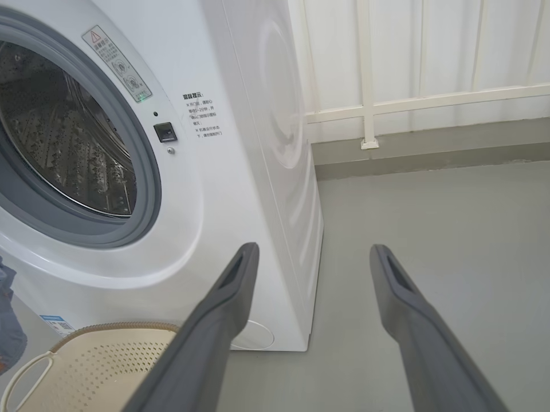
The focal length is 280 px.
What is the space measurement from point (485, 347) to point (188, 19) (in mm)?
643

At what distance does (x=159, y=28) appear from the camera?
27.1 centimetres

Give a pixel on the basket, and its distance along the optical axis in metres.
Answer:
(110, 328), 0.566 metres

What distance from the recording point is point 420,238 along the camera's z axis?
0.715 m

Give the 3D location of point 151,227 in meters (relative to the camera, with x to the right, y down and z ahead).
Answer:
(-0.187, 0.033, 0.454)

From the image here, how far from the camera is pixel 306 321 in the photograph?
537mm

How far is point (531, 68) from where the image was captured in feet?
2.784

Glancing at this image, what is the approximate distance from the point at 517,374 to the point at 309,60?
102.4 centimetres

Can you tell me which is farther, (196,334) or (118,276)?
(118,276)

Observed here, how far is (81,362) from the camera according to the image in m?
0.582

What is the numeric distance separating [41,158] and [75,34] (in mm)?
352

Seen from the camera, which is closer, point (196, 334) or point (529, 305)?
point (196, 334)

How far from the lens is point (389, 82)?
99.9 cm

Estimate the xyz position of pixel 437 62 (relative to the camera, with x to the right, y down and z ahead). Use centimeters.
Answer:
(57.7, -51.0, 92.6)

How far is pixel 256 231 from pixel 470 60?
3.382 ft

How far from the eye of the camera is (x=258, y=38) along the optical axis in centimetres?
37.5

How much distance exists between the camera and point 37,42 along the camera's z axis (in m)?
0.317

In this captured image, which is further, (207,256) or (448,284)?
(448,284)
